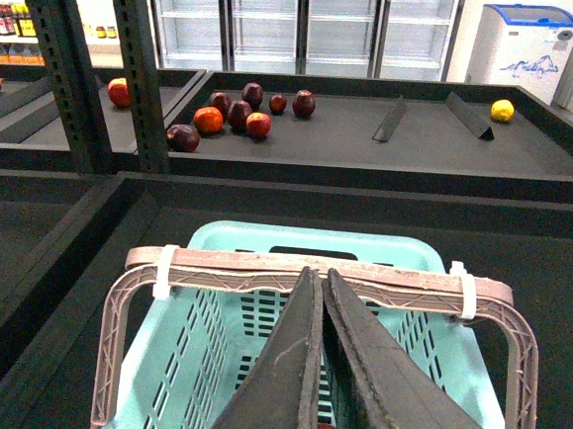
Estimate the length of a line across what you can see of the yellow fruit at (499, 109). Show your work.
Real size ≈ 7.0 cm
Edge pixels: (490, 107), (513, 113)
Size in pixels = sqrt((513 - 490)^2 + (113 - 107)^2) = 24 px
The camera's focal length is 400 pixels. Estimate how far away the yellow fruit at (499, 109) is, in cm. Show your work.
Depth = focal length * real size / size in pixels = 400 * 7.0 / 24 = 116.7 cm
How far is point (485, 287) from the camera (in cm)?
24.6
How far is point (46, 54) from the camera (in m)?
0.69
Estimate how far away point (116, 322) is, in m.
0.26
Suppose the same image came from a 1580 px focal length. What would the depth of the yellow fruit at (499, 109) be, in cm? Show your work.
Depth = focal length * real size / size in pixels = 1580 * 7.0 / 24 = 460.8 cm
